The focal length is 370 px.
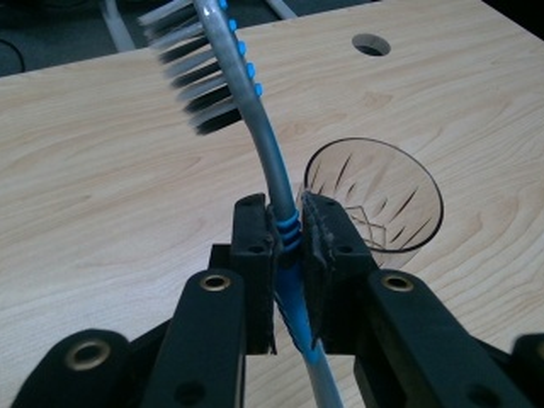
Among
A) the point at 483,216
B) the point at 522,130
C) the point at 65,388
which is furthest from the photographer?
the point at 522,130

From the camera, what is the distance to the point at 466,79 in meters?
0.462

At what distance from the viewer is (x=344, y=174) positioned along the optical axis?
24.9cm

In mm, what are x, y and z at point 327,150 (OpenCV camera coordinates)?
(32, -32, 220)

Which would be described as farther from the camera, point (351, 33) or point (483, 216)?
point (351, 33)

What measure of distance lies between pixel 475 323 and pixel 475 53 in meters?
0.379

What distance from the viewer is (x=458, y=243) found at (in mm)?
320

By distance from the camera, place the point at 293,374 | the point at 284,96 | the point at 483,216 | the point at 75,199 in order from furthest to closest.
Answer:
the point at 284,96 → the point at 483,216 → the point at 75,199 → the point at 293,374

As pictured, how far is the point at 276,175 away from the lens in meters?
0.094

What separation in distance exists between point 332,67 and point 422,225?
0.910 feet

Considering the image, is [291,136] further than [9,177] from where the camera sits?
Yes

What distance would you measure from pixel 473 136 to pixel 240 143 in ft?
0.817

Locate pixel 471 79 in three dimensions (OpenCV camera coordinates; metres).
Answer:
(0.243, -0.153, 0.464)

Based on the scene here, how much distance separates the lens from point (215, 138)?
13.56 inches

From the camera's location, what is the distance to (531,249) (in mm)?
329

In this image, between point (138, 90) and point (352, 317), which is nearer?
point (352, 317)

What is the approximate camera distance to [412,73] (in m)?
0.452

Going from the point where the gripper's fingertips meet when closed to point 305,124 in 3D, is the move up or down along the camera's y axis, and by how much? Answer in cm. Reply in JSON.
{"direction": "up", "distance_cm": 8.7}

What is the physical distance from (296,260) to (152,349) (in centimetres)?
4.7

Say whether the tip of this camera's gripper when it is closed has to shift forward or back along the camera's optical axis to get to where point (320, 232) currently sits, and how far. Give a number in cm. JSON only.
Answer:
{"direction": "back", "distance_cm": 2.4}

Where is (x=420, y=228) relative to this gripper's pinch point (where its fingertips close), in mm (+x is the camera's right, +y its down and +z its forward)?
(84, 7, 106)

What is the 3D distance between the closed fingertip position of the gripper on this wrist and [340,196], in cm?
16.3

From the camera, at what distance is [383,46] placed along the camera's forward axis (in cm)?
47.7

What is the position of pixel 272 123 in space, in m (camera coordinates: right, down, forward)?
(0.000, -0.080, 0.367)

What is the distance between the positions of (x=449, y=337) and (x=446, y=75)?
1.560ft

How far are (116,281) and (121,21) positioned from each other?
1508 millimetres

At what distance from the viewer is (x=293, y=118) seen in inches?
14.82
